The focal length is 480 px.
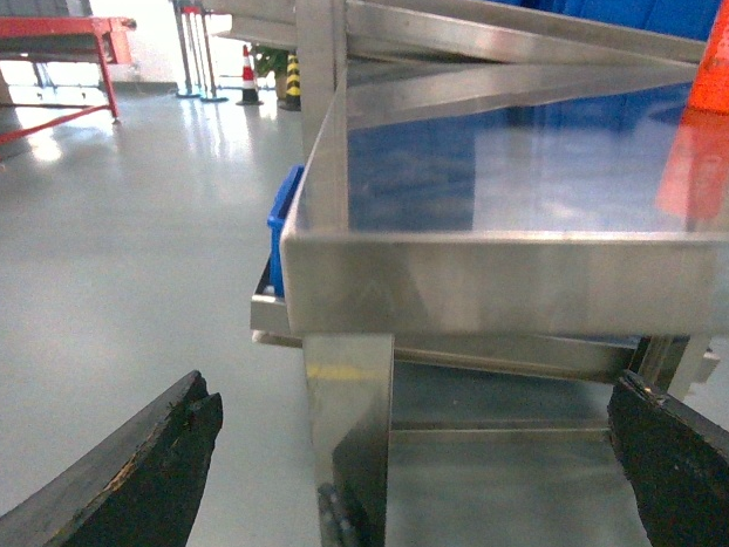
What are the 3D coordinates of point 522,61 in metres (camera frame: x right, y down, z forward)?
(0.219, -0.296, 0.660)

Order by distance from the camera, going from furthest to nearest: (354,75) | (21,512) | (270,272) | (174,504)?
(270,272)
(354,75)
(174,504)
(21,512)

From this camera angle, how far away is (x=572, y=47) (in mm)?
654

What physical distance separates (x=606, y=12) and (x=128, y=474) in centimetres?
84.7

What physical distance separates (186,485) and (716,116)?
1.428 feet

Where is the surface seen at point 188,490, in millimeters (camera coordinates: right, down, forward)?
(-32, 40, 86)

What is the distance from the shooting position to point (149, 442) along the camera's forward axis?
0.074m

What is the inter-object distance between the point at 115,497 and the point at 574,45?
2.485 ft

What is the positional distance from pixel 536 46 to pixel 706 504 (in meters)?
0.702

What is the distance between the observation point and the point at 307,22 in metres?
0.618

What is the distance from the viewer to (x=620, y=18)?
2.288 feet

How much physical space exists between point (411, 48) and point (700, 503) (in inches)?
26.62

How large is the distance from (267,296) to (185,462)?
2.728ft

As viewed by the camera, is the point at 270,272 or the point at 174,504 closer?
the point at 174,504

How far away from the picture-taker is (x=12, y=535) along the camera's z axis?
2.25 inches

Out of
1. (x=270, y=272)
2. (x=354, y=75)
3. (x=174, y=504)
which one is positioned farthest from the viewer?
(x=270, y=272)

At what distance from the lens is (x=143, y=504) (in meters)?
0.073

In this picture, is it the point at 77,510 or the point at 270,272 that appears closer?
the point at 77,510

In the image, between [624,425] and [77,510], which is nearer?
[77,510]

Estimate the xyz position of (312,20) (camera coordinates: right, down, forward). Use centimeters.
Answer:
(-6.7, -32.7, 61.6)

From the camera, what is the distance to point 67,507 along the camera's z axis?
62mm

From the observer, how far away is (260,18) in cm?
65.8

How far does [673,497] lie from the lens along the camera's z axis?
7.9 cm
